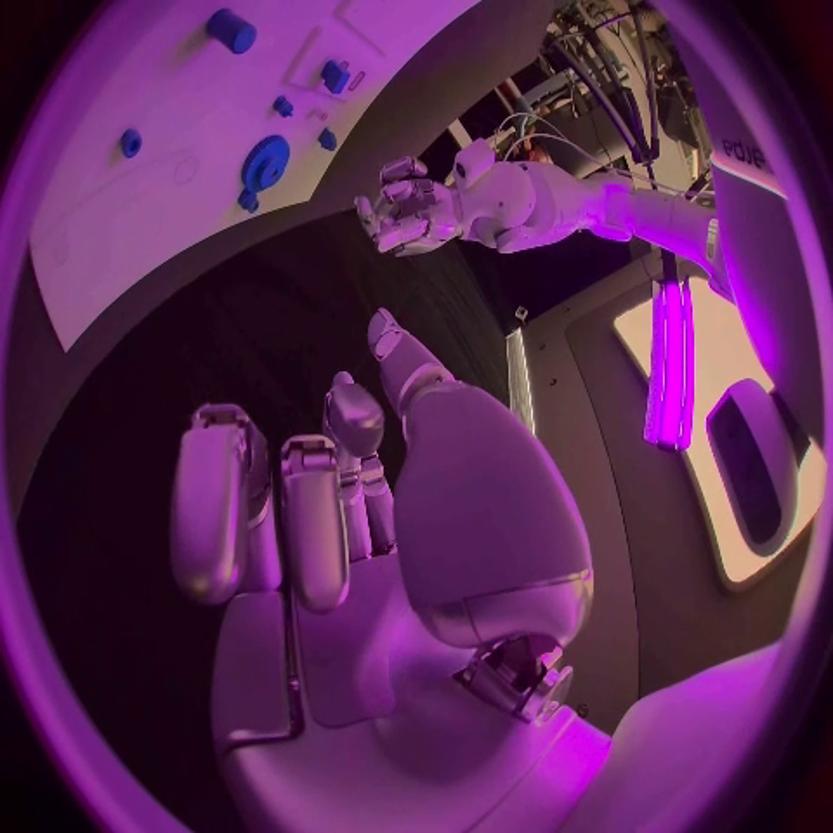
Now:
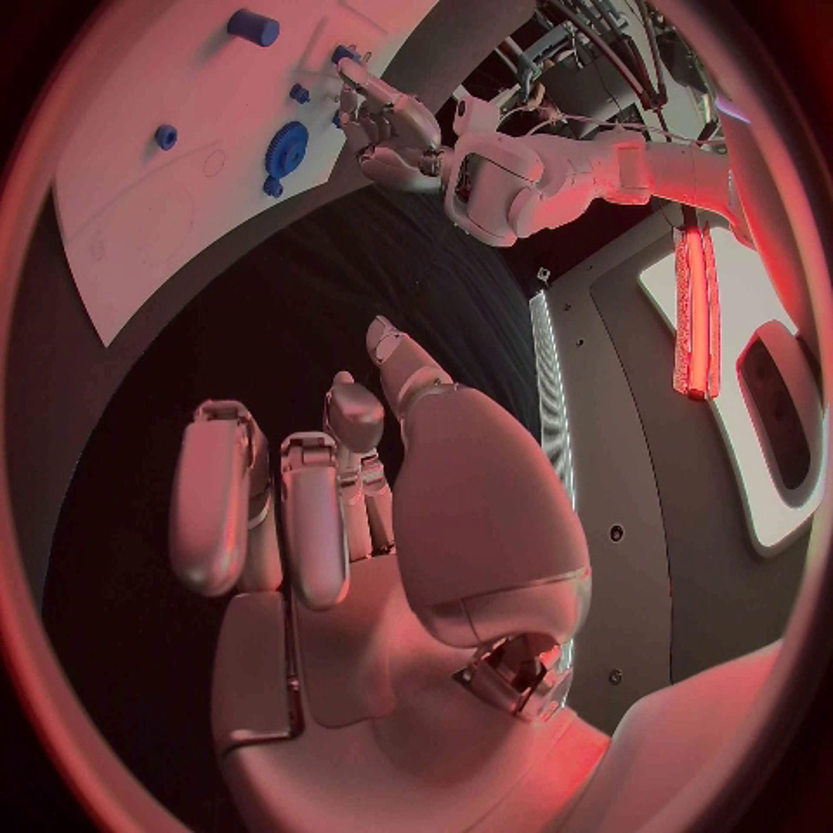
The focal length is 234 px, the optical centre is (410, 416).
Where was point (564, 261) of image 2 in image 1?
[542, 302]
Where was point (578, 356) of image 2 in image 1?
[551, 396]
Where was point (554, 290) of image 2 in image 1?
[530, 329]
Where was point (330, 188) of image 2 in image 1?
[311, 207]
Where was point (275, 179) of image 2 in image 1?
[250, 193]
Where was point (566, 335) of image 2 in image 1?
[540, 374]
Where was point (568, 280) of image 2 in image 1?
[544, 320]
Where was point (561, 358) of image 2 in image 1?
[534, 396]
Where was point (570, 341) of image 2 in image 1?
[543, 379]
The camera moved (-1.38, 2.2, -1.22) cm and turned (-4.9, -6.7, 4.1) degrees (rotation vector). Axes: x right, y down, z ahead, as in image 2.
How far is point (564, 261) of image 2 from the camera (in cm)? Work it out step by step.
Match in image 1: (542, 302)
Lens distortion: too large to triangulate
Estimated depth: about 240.5 cm
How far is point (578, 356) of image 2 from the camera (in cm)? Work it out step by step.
Match in image 1: (551, 396)
Lens distortion: too large to triangulate
Estimated depth: about 173.9 cm
